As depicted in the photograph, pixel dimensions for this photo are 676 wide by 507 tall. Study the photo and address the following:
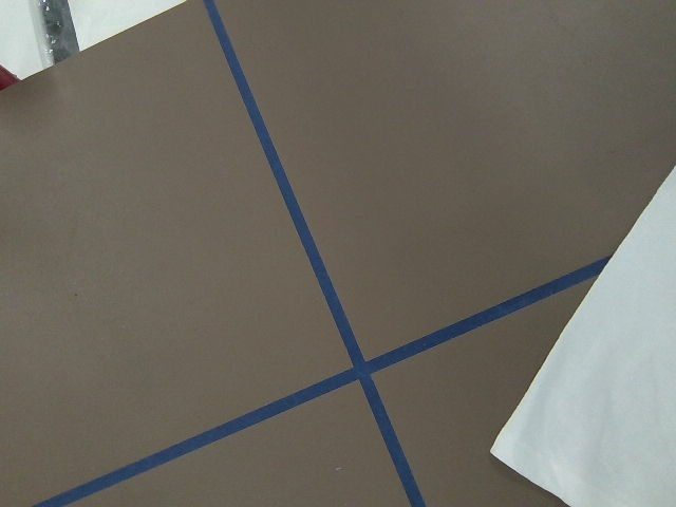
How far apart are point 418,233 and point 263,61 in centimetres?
22.3

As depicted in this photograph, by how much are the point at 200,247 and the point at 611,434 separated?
353 millimetres

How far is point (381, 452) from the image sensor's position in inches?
14.61

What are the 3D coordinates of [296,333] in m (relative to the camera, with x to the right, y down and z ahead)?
(-0.034, 0.063, 0.400)

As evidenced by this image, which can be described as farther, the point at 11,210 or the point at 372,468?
the point at 11,210

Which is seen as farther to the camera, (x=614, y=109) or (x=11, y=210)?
(x=11, y=210)

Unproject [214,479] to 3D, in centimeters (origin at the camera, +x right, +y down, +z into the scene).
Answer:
(-9.7, 17.4, 38.4)

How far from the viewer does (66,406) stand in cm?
41.4

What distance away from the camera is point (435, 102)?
16.93 inches

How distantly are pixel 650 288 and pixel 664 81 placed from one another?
0.582 feet

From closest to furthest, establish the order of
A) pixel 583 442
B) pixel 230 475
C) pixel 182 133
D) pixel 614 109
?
pixel 583 442 < pixel 230 475 < pixel 614 109 < pixel 182 133

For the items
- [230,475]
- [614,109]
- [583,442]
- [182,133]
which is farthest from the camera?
[182,133]

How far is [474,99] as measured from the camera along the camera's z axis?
16.76 inches

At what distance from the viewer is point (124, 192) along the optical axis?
1.486 ft

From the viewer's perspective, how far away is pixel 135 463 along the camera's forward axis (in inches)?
15.53

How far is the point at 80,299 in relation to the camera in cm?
43.4

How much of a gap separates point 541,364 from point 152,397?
0.310m

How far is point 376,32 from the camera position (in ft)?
1.491

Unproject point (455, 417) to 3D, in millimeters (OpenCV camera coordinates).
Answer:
(88, 121, 369)

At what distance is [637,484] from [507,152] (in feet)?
0.870

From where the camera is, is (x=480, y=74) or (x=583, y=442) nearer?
(x=583, y=442)

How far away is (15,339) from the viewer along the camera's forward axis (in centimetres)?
43.4

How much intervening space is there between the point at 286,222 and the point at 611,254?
0.261 meters
